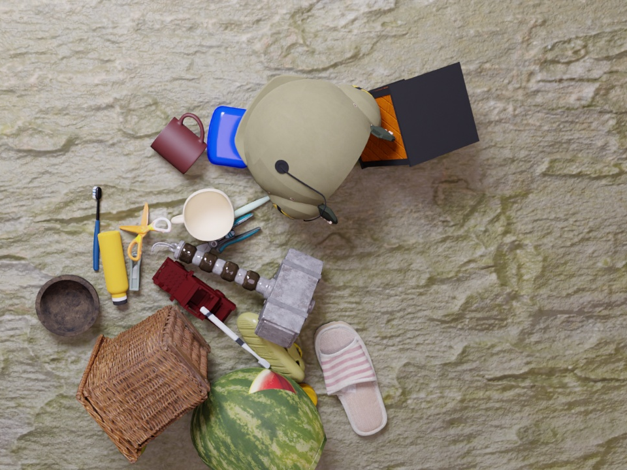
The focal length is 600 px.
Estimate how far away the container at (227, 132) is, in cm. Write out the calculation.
Edge pixels: (225, 106), (226, 166)
Real span across the view ≈ 11.6 cm
Span in pixels = sqrt((226 - 225)^2 + (166 - 106)^2) = 60 px
Depth = focal length * real span / span in pixels = 600 * 11.6 / 60 = 116.0 cm
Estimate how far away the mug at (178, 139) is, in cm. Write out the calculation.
Edge pixels: (199, 118), (165, 159)
Real span across the view ≈ 10.1 cm
Span in pixels = sqrt((199 - 165)^2 + (159 - 118)^2) = 53 px
Depth = focal length * real span / span in pixels = 600 * 10.1 / 53 = 114.3 cm
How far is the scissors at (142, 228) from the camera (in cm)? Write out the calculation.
Edge pixels: (128, 258), (167, 219)
Real span across the view ≈ 10.7 cm
Span in pixels = sqrt((167 - 128)^2 + (258 - 219)^2) = 55 px
Depth = focal length * real span / span in pixels = 600 * 10.7 / 55 = 116.7 cm
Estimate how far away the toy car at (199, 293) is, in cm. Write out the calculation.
Edge pixels: (157, 270), (227, 317)
Real span across the view ≈ 16.7 cm
Span in pixels = sqrt((227 - 157)^2 + (317 - 270)^2) = 84 px
Depth = focal length * real span / span in pixels = 600 * 16.7 / 84 = 119.3 cm
